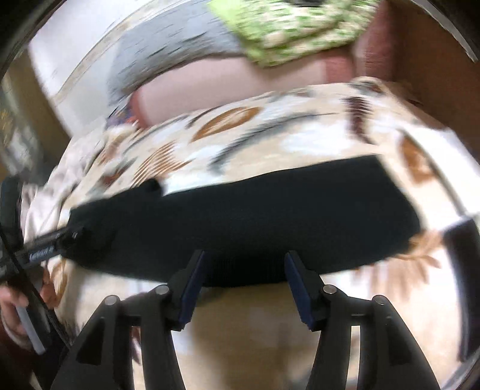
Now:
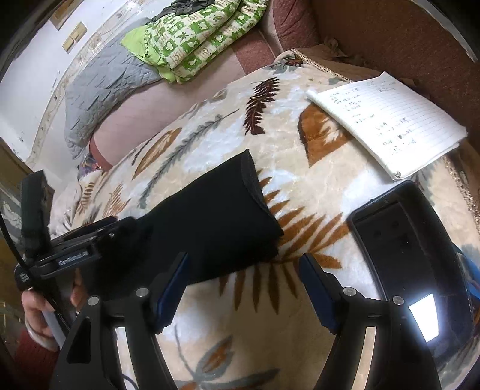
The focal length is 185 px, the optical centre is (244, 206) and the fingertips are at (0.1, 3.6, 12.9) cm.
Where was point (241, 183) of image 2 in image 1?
[383, 182]
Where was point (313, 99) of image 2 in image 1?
[407, 132]
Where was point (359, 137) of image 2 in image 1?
[446, 177]
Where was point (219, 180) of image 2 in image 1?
[352, 172]
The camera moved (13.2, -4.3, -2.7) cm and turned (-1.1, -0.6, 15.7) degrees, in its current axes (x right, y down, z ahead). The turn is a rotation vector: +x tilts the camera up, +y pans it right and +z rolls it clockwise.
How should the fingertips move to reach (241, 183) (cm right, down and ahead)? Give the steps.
Same point in image 1: (383, 182)
Lens distortion: too large to triangulate
Estimated depth: about 16.4 cm
Right of the camera = (x - centre x) * depth / focal length = (241 - 244) * 16.4 / 185 = -0.3 cm
Down from the camera = (y - centre y) * depth / focal length = (183 - 206) * 16.4 / 185 = -2.0 cm
Offset = (right, down, depth) - fingertips = (-0.3, -2.0, 16.4) - (0.1, 3.6, 12.9) = (-0.4, -5.6, 3.5) cm
Would the fingertips close on that exact spot? no
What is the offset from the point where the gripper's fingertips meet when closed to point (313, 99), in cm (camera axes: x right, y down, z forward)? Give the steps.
Same point in image 1: (407, 132)
Lens distortion: too large to triangulate
Estimated depth: about 22.0 cm
Right of the camera: about 9.8 cm
Down from the camera: about -15.4 cm
Offset = (right, down, depth) - fingertips = (9.8, -15.4, 22.0) - (0.1, 3.6, 12.9) = (9.7, -19.0, 9.1) cm
Would the fingertips close on that exact spot? no
